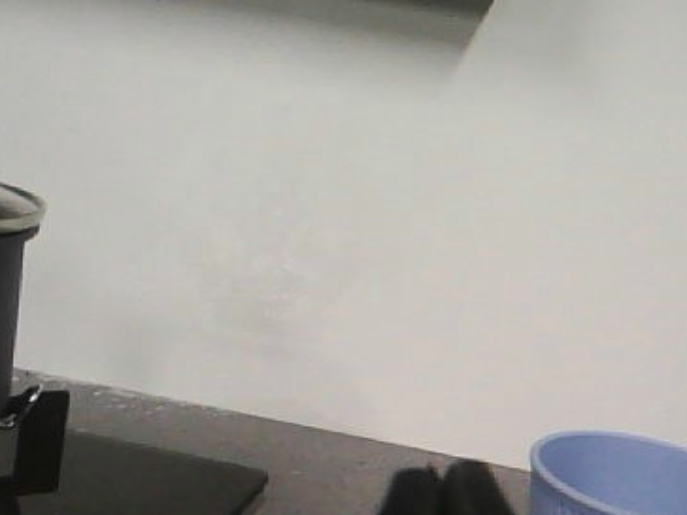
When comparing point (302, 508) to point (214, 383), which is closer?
point (302, 508)

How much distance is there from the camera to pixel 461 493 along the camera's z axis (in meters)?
0.100

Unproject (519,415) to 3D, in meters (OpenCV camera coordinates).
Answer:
(0.113, 0.102, 0.587)

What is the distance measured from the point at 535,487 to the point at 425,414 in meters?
0.293

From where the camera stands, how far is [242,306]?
2.038ft

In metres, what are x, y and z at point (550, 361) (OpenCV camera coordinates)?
(0.130, 0.066, 0.577)

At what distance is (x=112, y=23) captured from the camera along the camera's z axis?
613mm

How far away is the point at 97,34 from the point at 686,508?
1.516 feet

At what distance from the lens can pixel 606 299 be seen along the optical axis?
1.847 feet

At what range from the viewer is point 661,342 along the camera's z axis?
0.558 meters

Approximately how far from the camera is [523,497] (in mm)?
550

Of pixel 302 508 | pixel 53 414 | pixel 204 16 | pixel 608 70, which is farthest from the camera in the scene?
pixel 204 16

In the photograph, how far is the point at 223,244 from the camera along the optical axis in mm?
617

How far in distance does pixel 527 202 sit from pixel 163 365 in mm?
267

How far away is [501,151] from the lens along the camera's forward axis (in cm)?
56.6

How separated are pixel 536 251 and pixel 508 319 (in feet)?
0.154

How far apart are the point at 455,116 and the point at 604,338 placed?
0.167 meters

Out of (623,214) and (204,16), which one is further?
(204,16)

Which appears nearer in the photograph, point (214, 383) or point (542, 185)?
point (542, 185)

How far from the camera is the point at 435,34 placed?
0.566 meters

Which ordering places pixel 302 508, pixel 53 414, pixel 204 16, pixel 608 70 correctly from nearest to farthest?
pixel 53 414 < pixel 302 508 < pixel 608 70 < pixel 204 16

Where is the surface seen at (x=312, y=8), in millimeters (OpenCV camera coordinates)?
(-18, -153, 582)

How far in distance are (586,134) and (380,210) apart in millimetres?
136
